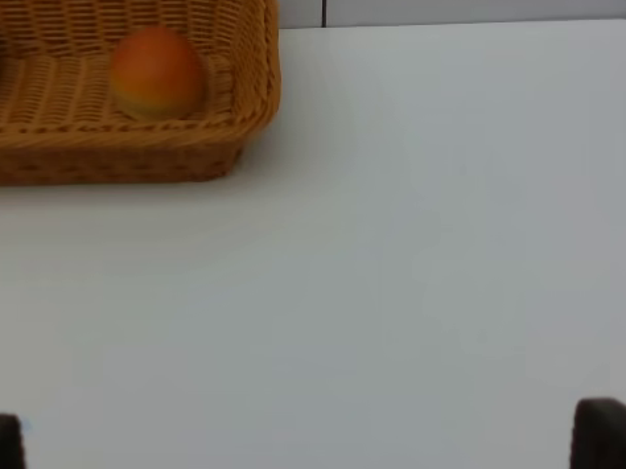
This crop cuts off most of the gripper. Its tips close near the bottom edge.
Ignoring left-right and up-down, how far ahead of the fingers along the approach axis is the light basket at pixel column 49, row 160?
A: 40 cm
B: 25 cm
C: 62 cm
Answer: A
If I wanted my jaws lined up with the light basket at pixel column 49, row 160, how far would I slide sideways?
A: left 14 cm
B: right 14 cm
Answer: A
